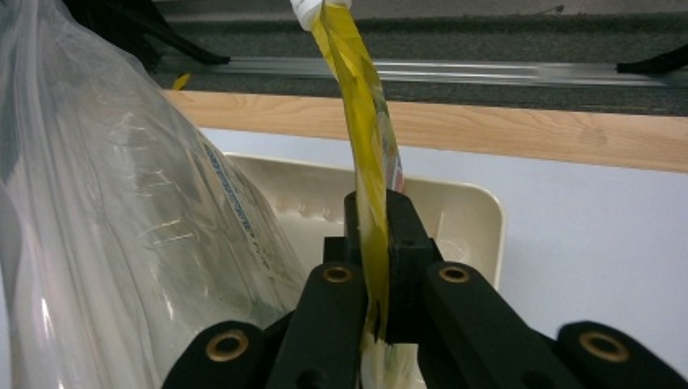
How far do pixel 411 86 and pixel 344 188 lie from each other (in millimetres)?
972

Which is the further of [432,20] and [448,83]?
[432,20]

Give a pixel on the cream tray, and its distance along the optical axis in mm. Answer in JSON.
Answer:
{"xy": [471, 219], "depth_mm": 257}

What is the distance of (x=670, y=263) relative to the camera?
27.1cm

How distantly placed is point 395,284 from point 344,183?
0.656ft

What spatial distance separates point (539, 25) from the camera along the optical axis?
1.150 meters

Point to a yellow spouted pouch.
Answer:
[365, 138]

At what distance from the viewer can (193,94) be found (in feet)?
1.596

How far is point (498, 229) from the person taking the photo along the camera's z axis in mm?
222

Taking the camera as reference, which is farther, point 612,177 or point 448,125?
point 448,125

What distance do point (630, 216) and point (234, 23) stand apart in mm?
1585

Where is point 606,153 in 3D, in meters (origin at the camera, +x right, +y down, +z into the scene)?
(0.253, -0.039, 0.337)

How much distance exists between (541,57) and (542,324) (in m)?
1.087

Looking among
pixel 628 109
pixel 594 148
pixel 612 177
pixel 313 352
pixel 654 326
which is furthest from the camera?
pixel 628 109

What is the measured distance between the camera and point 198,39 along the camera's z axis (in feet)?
4.919

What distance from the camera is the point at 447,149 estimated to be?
1.219 feet

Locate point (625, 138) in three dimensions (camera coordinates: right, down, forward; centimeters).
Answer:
(27.4, -5.4, 33.9)

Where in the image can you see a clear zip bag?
(122, 243)

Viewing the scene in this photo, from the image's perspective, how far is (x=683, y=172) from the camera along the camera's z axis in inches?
12.40

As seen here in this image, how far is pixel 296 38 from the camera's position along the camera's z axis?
1.380m
